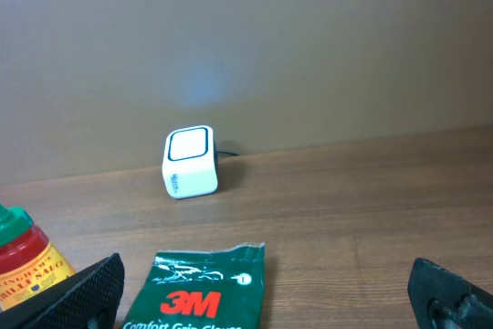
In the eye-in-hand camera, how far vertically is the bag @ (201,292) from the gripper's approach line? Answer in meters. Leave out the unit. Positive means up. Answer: -0.176
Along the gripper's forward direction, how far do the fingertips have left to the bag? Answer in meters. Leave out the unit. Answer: 0.149
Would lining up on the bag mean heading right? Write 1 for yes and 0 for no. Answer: 0
